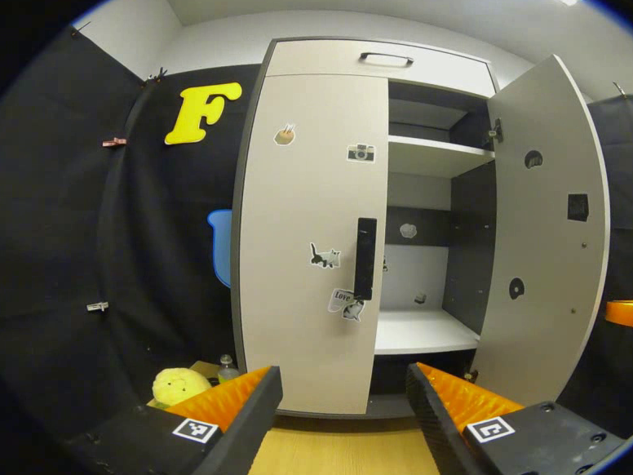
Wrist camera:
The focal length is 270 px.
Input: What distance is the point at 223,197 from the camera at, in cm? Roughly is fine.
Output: Roughly 86 cm.
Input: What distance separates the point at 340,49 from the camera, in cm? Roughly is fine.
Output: Approximately 44 cm.
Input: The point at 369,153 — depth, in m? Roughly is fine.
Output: Maybe 0.44 m.
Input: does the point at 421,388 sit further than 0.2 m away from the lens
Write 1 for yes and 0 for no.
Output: 0
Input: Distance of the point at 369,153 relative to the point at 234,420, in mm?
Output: They're about 458 mm apart.
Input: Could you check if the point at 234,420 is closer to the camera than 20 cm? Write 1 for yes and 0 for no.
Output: 1
